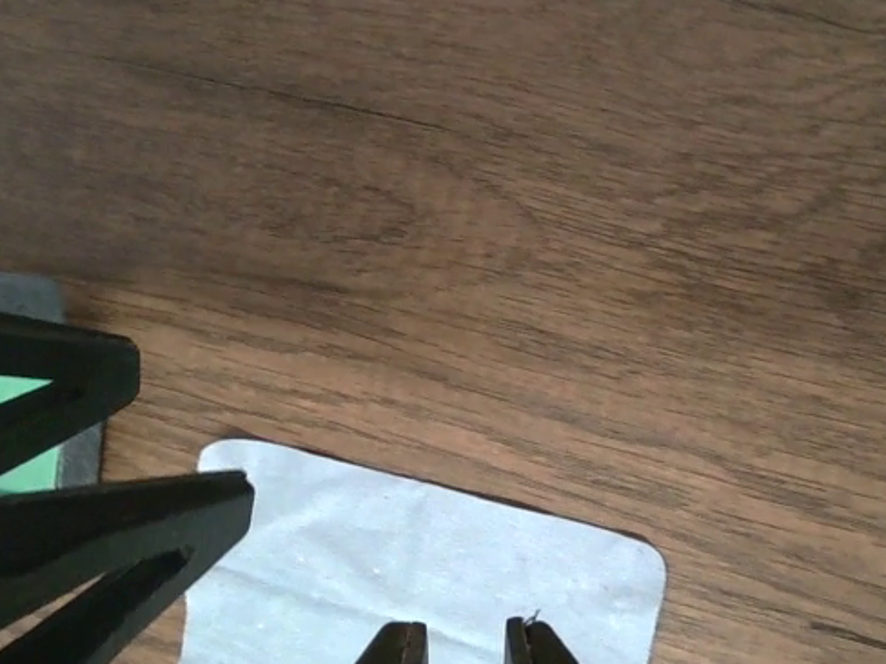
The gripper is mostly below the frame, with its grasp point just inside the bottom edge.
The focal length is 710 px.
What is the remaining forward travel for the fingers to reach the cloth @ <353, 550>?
3.6 in or so.
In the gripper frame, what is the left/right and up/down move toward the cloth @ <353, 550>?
Shift 1.2 in to the left and 2.0 in down.
